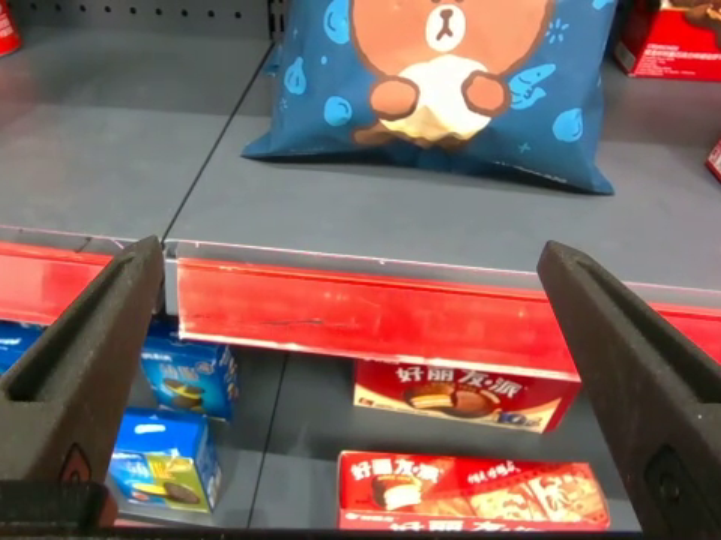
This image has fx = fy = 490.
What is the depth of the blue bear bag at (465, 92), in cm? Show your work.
Real size ≈ 17.2 cm
Edges: (277, 88), (601, 96)
Size in the image = √((601 - 277)² + (96 - 88)²) = 324 px
Depth = focal length × real size / size in the image = 490 × 17.2 / 324 = 26.0 cm
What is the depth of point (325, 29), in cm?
25.1
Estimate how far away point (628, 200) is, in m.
0.277
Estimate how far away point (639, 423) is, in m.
0.083
